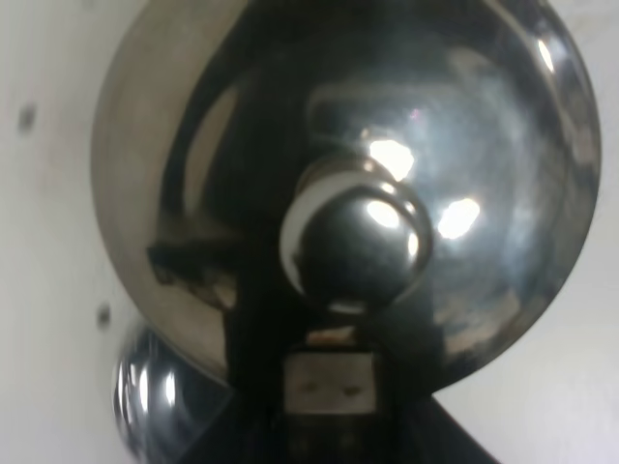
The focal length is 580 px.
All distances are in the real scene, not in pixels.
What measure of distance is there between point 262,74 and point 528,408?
0.603 ft

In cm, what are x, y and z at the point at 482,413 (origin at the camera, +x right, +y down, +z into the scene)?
(6.5, 6.9, 22.9)

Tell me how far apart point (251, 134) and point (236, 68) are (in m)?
0.011

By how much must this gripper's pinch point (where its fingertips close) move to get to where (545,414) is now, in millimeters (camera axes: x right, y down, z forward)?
(85, 38, 102)

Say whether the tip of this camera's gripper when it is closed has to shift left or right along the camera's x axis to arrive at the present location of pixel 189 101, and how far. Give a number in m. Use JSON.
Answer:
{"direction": "left", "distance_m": 0.025}

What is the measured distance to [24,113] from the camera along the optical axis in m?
0.258

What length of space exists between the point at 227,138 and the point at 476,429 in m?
0.178

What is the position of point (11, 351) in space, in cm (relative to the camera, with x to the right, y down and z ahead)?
(-13.4, 5.1, 26.2)

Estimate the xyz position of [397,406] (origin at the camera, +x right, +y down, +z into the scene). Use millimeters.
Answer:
(14, 28, 97)

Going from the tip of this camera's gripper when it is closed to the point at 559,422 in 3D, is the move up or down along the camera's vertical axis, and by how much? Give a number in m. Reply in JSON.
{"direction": "down", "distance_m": 0.041}

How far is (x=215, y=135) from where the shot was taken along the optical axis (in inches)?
3.89

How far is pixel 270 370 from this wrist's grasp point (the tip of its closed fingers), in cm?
2.8

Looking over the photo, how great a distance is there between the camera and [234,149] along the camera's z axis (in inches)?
3.86

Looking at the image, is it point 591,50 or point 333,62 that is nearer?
point 333,62

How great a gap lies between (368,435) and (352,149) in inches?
1.79

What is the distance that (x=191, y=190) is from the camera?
0.329 ft

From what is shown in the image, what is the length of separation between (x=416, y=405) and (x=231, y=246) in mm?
40

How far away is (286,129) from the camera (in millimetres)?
96

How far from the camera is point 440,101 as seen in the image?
0.095 metres

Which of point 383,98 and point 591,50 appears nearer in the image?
point 383,98

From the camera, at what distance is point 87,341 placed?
261mm

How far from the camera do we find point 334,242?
0.082 m

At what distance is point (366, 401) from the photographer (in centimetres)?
9.4

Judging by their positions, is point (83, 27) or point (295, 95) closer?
point (295, 95)
